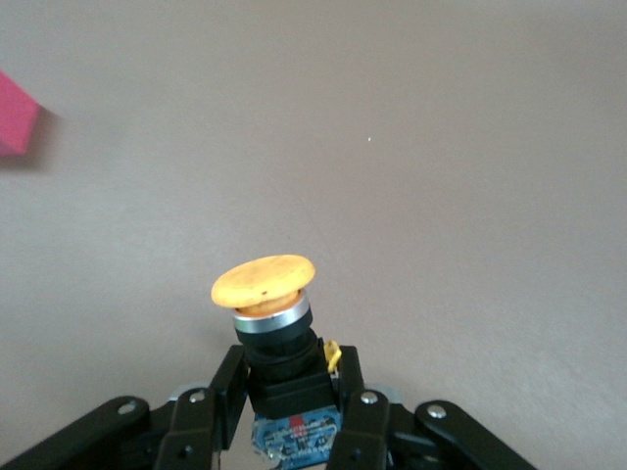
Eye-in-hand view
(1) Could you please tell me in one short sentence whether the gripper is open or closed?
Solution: The gripper appears to be closed around the black base of an object.
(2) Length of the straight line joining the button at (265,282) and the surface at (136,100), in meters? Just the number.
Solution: 0.310
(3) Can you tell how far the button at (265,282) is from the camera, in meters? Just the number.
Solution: 0.122
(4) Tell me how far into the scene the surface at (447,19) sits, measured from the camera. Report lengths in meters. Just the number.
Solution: 0.352
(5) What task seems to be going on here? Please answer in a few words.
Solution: Holding a push button
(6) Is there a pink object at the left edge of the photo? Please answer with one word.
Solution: Yes
